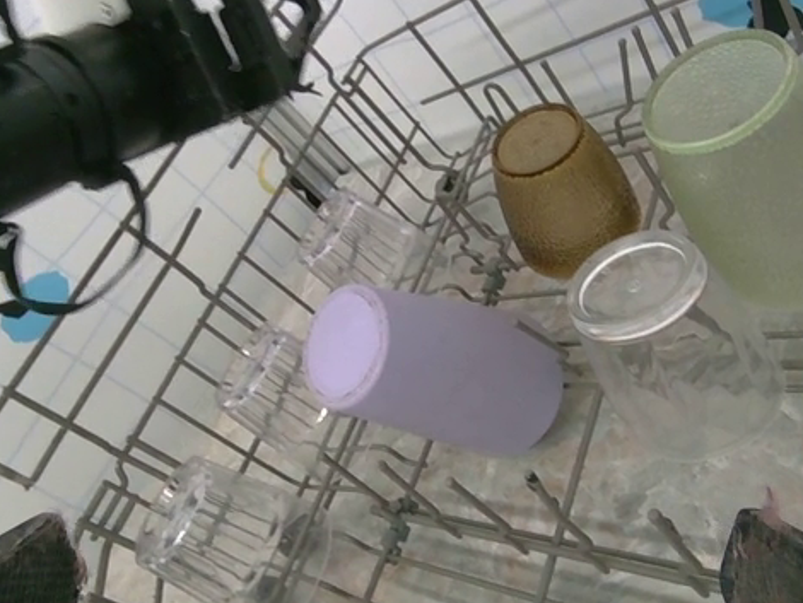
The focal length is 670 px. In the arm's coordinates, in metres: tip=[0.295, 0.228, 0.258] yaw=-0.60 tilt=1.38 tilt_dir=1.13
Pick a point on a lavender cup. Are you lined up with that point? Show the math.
Lavender cup: pixel (429, 369)
Spot straight below the gripper: below the image
Error right in the image ~ -0.078 m
Error up in the image ~ 0.174 m
Image right, in the arm's axes = (cos(yaw), sin(yaw)) = (cos(-0.60), sin(-0.60)) = (0.825, -0.565)
Image up, in the arm's axes = (-sin(yaw), cos(yaw)) = (0.565, 0.825)
Move = error right * image right + error up * image up = -0.078 * (0.825, -0.565) + 0.174 * (0.565, 0.825) = (0.034, 0.188) m
Target = tip + move = (0.295, 0.228) + (0.034, 0.188) = (0.329, 0.416) m
Length of the move = sqrt(0.034**2 + 0.188**2) = 0.191 m
Lined up (within 0.02 m)? 0.191 >= 0.02, so no
